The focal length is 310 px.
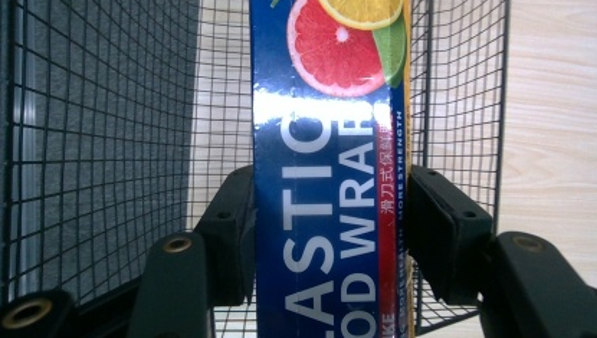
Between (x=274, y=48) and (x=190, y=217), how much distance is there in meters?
0.286

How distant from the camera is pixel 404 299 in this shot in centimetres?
8.5

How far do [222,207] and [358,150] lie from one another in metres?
0.039

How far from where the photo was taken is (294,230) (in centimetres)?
8.5

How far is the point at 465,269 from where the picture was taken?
0.236ft

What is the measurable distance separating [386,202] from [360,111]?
1.01 inches

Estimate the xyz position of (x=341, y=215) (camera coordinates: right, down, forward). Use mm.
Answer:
(12, 12, 85)

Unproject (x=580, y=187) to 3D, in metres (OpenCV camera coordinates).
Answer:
(0.330, 0.022, 0.360)

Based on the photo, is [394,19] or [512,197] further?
[512,197]

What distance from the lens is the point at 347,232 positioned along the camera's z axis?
85mm

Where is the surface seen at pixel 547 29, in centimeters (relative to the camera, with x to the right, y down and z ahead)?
(28.4, -15.9, 35.1)

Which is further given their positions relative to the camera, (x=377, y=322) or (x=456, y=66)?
(x=456, y=66)

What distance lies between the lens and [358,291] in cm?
8.4

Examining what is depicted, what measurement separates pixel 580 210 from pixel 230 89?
1.396ft

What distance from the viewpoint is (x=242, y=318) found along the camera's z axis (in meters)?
0.343

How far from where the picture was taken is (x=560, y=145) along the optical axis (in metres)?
0.357

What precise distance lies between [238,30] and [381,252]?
12.27 inches

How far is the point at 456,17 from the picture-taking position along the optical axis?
343 mm

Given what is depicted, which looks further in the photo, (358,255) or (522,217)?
(522,217)

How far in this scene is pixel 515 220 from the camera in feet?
1.166

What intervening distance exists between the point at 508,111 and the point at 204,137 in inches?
13.41
